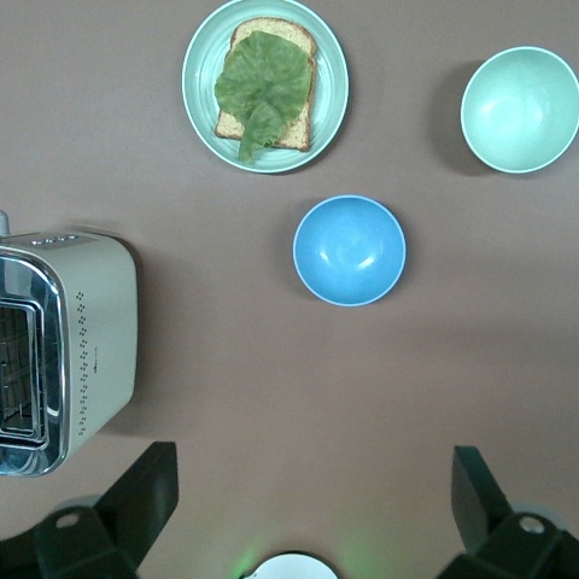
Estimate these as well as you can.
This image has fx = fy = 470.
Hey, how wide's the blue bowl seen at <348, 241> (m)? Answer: 0.137 meters
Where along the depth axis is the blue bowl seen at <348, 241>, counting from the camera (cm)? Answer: 61.2 centimeters
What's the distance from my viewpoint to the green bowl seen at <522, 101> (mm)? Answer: 556 millimeters
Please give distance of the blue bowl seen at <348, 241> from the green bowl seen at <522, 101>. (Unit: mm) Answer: 270 millimeters
